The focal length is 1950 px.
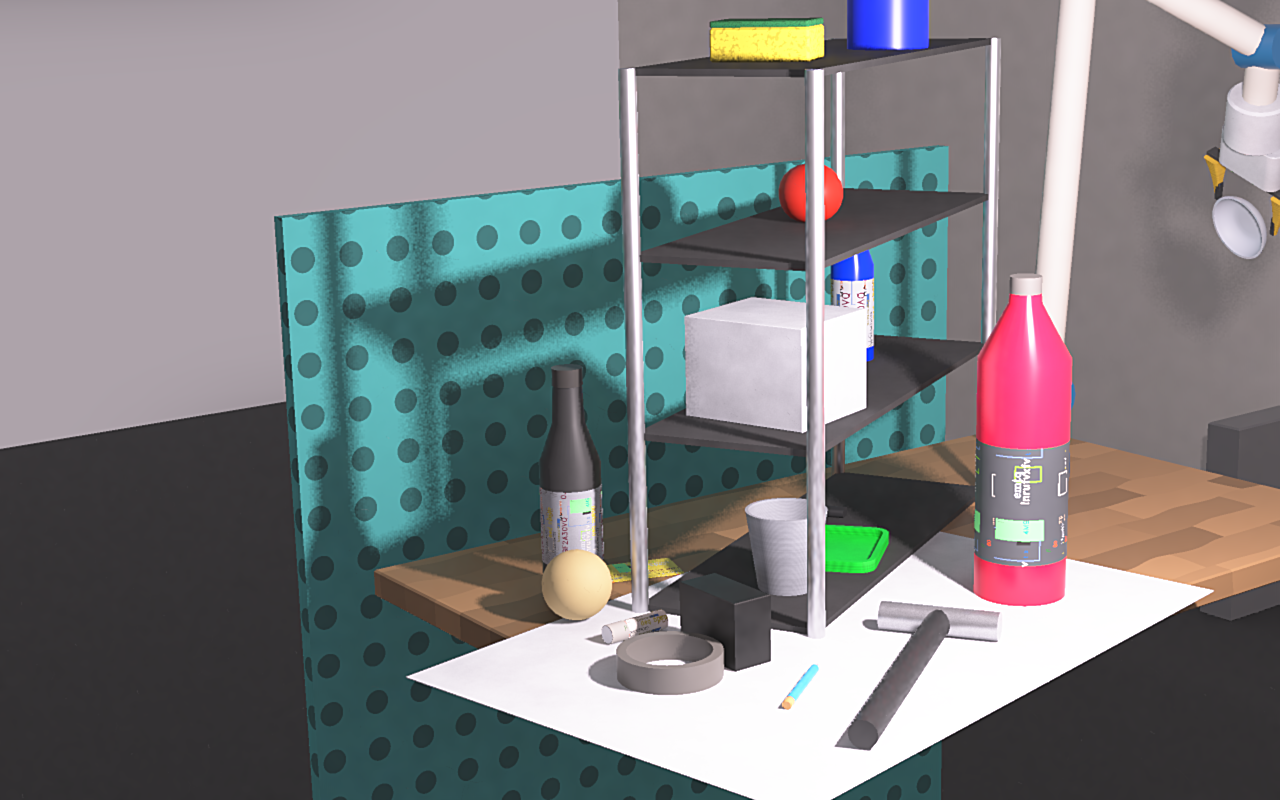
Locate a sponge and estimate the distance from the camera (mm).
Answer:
[766,40], 1786 mm

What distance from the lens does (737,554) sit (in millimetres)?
2013

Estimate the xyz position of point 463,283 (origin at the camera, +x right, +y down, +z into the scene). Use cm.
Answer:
(-19.8, -13.1, 218.7)

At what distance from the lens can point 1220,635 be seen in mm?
4137

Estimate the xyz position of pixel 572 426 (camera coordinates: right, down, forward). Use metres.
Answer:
(-0.064, 0.025, 1.860)

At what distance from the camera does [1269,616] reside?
4.244m

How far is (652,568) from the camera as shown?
199.2 cm

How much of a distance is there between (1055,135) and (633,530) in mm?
733

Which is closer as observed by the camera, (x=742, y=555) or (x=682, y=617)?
(x=682, y=617)

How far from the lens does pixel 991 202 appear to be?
2.155 meters

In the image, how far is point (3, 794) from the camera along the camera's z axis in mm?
3496

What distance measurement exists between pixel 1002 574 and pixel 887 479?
435 mm

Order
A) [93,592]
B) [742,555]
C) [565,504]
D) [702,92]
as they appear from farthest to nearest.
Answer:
[702,92], [93,592], [742,555], [565,504]

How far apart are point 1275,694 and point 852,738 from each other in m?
2.535

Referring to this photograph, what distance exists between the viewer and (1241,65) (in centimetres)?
227.5

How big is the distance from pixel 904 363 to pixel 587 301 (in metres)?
0.402

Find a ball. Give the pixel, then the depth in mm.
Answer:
[576, 584], 1812 mm

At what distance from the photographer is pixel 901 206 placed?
2070 mm

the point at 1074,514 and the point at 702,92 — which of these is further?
the point at 702,92
